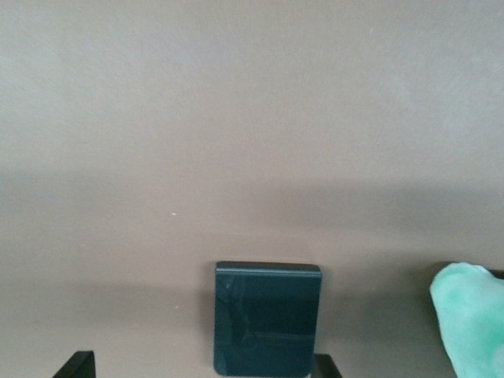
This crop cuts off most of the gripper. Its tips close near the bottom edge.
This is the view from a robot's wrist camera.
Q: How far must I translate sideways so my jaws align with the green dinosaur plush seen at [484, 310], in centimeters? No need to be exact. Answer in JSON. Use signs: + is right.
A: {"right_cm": 16}
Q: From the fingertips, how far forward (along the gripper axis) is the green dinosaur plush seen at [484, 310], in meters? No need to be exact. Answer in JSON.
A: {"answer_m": 0.04}
